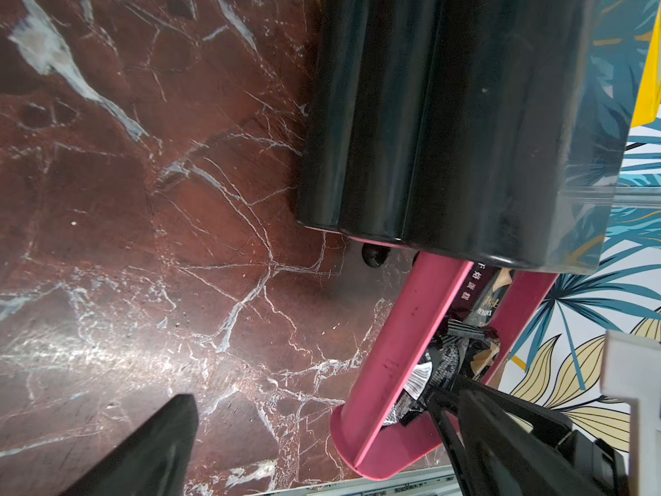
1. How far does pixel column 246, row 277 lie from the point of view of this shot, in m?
0.235 m
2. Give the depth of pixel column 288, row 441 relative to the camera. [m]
0.294 m
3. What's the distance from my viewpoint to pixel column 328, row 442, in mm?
333 mm
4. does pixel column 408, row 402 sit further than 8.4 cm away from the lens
yes
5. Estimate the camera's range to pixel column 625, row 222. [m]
0.690 m
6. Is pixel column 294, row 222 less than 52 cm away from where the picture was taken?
yes
